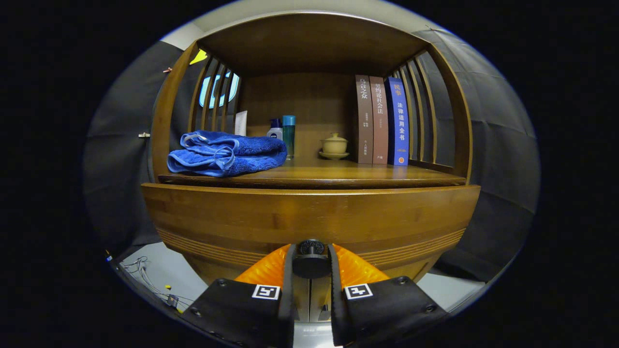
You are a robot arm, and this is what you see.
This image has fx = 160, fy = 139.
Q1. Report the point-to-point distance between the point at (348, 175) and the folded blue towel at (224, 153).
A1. ~0.170 m

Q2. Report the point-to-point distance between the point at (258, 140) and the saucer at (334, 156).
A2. ~0.225 m

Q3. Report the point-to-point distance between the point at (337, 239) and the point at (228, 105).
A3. ~0.525 m

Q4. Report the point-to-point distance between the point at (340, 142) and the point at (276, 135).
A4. ~0.182 m

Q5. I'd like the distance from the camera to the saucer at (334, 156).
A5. ~0.415 m

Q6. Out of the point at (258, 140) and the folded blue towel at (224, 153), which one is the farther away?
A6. the point at (258, 140)

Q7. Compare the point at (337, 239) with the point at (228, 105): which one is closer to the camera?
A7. the point at (337, 239)

